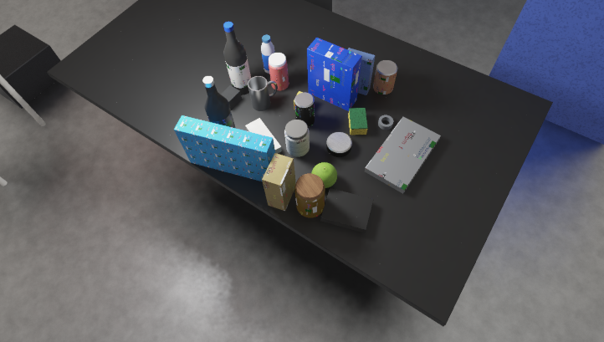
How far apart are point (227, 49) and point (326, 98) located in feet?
1.283

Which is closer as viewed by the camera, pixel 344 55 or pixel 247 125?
pixel 344 55

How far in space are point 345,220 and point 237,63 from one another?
64.4cm

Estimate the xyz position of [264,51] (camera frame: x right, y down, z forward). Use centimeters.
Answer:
(-13.6, -43.7, 151.2)

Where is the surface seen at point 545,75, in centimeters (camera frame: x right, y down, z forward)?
(115.5, -45.3, 199.5)

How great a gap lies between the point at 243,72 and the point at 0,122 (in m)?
1.711

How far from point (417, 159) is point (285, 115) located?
483 millimetres

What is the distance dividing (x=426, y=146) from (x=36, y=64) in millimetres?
2159

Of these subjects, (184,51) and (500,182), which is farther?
(184,51)

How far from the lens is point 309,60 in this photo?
140.2 centimetres

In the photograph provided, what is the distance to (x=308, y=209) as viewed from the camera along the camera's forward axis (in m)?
1.246

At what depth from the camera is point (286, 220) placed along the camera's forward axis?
4.278 feet

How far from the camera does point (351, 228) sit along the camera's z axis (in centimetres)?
127.5

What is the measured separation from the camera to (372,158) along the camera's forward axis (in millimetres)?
1374

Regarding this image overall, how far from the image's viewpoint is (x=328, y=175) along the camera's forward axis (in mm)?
1297

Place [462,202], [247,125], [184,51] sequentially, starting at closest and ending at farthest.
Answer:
[462,202] → [247,125] → [184,51]

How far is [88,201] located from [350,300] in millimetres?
1344

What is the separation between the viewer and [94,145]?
220.9 centimetres

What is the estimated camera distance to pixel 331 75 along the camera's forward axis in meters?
1.398

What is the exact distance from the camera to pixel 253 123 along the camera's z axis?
145.6 centimetres

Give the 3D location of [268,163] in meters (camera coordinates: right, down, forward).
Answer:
(-0.102, -0.023, 1.250)

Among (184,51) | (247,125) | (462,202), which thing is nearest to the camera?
(462,202)
